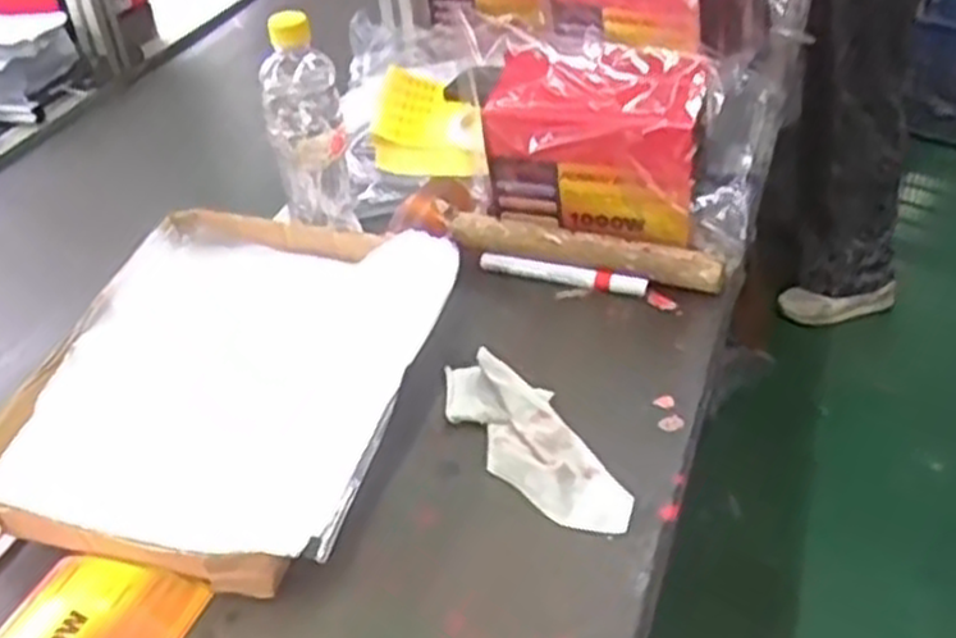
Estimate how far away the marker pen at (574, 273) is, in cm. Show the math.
Edges: (479, 260), (648, 288)
Physical span across the view ≈ 14.2 cm
Apparent span = √((648 - 479)² + (288 - 260)²) = 171 px
Focal length ≈ 990 px
Depth = focal length · physical span / apparent span = 990 · 14.2 / 171 = 82.2 cm
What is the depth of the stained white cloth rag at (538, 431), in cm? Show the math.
Edges: (478, 348), (624, 533)
Physical span across the view ≈ 15.9 cm
Apparent span = √((624 - 478)² + (533 - 348)²) = 236 px
Depth = focal length · physical span / apparent span = 990 · 15.9 / 236 = 66.7 cm
